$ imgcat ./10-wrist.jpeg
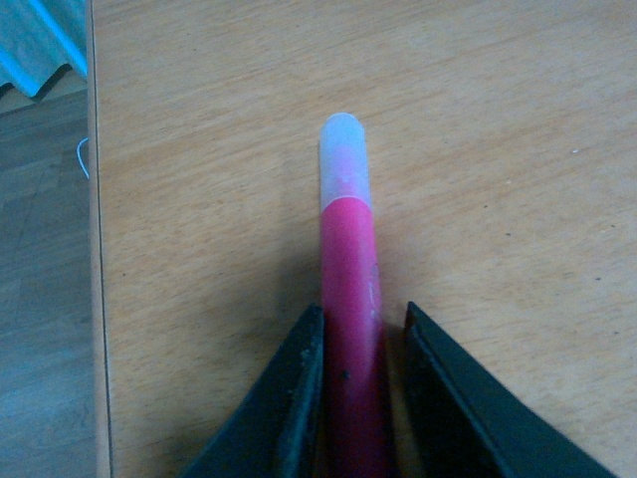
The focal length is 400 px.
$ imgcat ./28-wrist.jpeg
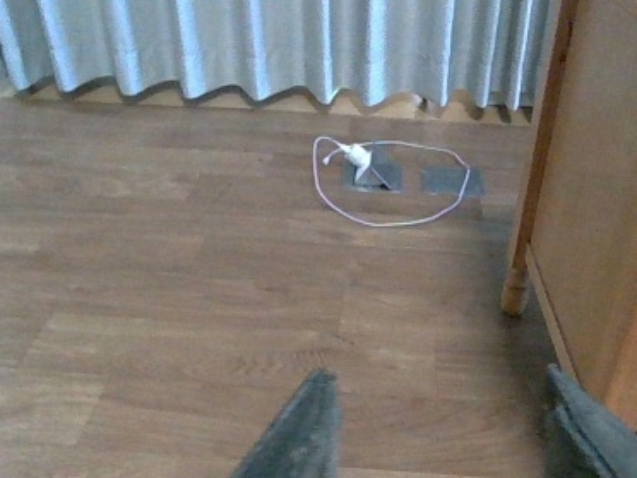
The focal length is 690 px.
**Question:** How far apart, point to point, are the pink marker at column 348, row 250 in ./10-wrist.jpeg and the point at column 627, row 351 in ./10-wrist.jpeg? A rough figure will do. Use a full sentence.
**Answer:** The actual distance between the pink marker at column 348, row 250 in ./10-wrist.jpeg and the point at column 627, row 351 in ./10-wrist.jpeg is close to 7 cm.

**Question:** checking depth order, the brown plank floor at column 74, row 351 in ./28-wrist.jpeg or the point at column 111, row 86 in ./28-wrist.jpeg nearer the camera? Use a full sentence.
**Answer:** In the depth comparison of the brown plank floor at column 74, row 351 in ./28-wrist.jpeg and the point at column 111, row 86 in ./28-wrist.jpeg, the closer one is the brown plank floor at column 74, row 351 in ./28-wrist.jpeg.

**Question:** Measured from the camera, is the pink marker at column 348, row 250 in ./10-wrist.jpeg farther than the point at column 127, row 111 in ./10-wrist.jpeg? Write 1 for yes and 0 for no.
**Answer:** 0

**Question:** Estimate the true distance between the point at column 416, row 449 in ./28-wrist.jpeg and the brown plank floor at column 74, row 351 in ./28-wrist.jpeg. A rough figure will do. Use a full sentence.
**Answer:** The actual distance between the point at column 416, row 449 in ./28-wrist.jpeg and the brown plank floor at column 74, row 351 in ./28-wrist.jpeg is close to 47 cm.

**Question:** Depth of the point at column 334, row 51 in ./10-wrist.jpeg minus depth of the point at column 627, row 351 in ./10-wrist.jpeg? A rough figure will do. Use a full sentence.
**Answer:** Subtracting the depth of the point at column 627, row 351 in ./10-wrist.jpeg from that of the point at column 334, row 51 in ./10-wrist.jpeg gives 7 cm.

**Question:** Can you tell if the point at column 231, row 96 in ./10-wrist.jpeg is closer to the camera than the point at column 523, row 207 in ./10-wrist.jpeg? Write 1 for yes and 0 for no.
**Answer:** 0

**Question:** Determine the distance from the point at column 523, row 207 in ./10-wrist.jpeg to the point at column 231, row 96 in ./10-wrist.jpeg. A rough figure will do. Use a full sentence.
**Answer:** The distance from the point at column 523, row 207 in ./10-wrist.jpeg to the point at column 231, row 96 in ./10-wrist.jpeg is 11 cm.

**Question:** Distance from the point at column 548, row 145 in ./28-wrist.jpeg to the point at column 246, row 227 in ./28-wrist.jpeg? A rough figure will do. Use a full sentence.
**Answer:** The 3D distance between the point at column 246, row 227 in ./28-wrist.jpeg and the point at column 548, row 145 in ./28-wrist.jpeg comes to 57 cm.

